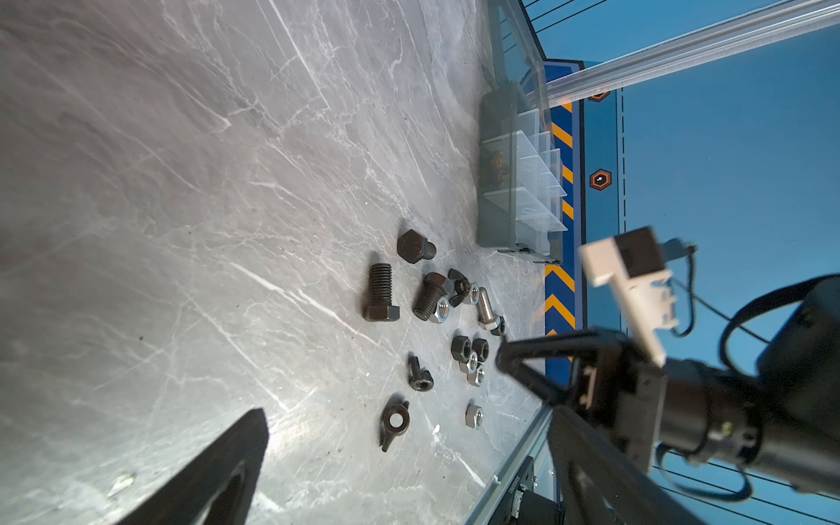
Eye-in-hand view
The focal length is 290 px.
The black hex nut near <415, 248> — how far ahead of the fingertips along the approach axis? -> 6.3 in
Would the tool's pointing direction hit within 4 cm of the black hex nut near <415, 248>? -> Yep
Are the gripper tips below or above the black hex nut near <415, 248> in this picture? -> Below
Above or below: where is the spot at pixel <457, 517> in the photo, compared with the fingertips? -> Below
